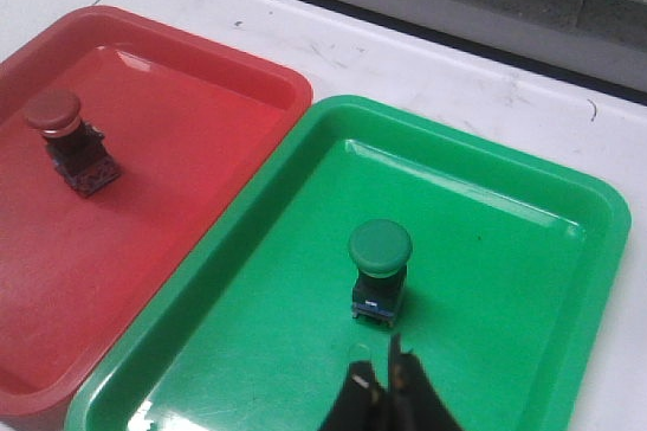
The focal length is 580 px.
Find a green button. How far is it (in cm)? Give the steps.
Location: (380, 242)
Edges: (356, 263), (405, 230)
Size in the image = √((405 − 356)² + (263 − 230)²) = 59 px
True size ≈ 3.6 cm
Distance from the camera = focal length × true size / size in the image = 580 × 3.6 / 59 = 35.4 cm
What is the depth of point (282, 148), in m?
0.445
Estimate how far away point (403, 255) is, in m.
0.337
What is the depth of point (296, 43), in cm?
56.3
